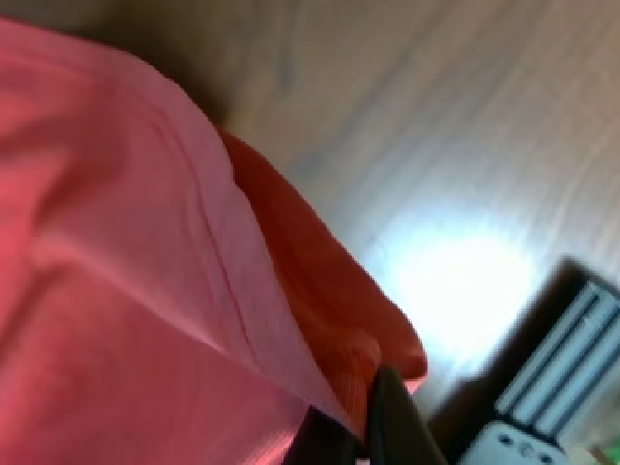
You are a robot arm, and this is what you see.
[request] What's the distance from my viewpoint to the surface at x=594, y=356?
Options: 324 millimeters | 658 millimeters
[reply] 324 millimeters
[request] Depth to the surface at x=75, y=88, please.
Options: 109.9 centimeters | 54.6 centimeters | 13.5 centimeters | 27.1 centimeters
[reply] 27.1 centimeters
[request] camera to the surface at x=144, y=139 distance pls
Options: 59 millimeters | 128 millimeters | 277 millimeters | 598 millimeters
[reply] 277 millimeters
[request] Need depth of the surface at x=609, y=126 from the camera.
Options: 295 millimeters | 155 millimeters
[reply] 295 millimeters
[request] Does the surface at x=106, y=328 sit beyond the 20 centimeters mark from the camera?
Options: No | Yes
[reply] Yes
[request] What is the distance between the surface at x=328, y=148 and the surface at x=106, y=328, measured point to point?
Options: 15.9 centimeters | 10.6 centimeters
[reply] 15.9 centimeters
